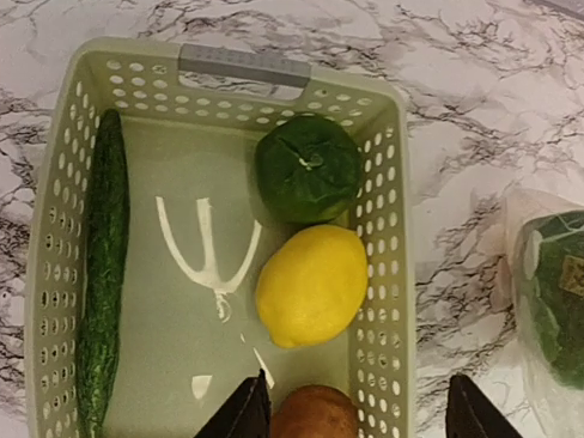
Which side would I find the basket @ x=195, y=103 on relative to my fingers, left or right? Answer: left
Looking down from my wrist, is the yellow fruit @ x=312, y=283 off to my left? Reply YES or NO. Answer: YES
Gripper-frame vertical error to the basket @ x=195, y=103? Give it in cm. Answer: up: 3.2 cm
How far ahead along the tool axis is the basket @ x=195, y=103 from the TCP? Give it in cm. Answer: 19.1 cm
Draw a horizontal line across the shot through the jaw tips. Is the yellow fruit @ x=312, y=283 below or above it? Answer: above
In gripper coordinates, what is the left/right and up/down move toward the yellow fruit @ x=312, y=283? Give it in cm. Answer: left: 2.5 cm and down: 6.1 cm
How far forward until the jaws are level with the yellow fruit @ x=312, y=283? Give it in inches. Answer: 4.9 in
